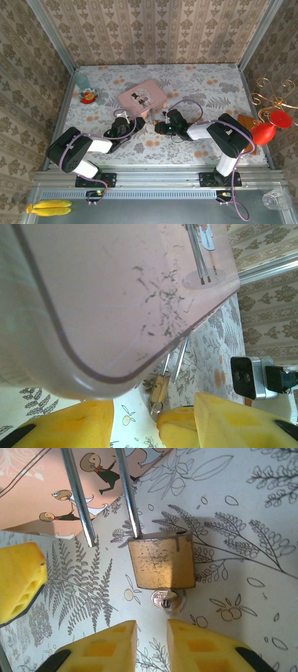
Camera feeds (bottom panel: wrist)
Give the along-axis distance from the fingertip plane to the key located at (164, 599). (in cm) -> around 0.5 centimetres
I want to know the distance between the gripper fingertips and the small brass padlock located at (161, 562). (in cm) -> around 3.6 centimetres
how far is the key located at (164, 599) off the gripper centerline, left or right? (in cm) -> 0.6 centimetres right
